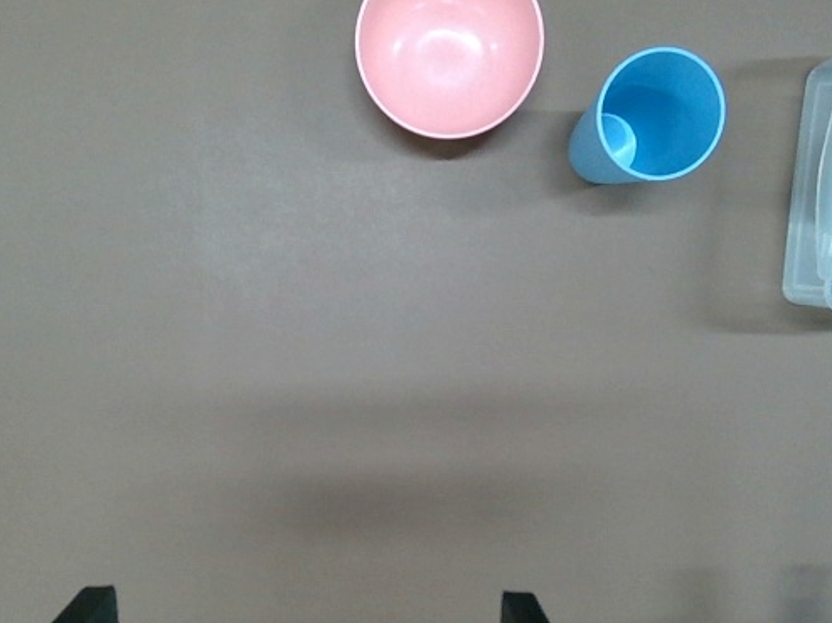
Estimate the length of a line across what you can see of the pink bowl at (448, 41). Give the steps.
True size ≈ 13.5 cm
Opposite edges: (356, 49), (543, 49)
Apparent size = 543 - 356 = 187 px
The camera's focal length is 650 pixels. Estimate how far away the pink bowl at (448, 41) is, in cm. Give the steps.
Distance from the camera = focal length · true size / apparent size = 650 · 13.5 / 187 = 46.9 cm
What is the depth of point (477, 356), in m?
0.547
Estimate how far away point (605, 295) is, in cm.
54.0
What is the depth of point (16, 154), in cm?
53.0
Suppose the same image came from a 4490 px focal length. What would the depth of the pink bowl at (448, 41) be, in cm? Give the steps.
Distance from the camera = focal length · true size / apparent size = 4490 · 13.5 / 187 = 324.1 cm
